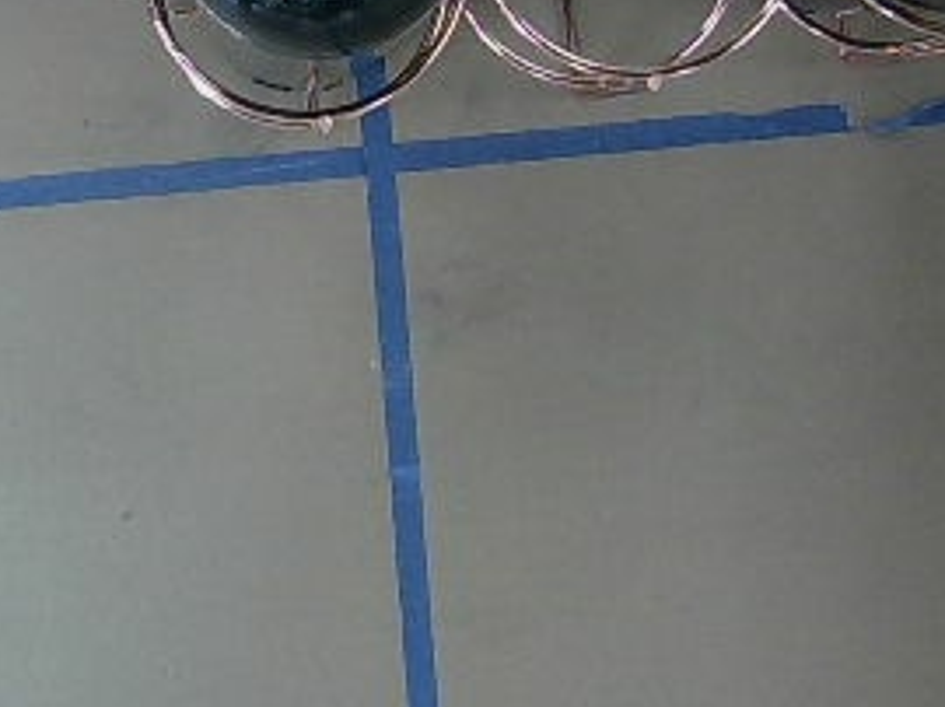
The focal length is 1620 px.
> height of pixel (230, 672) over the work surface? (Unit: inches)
Its height is 0.0 inches.
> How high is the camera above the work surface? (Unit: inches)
It's 20.7 inches up.
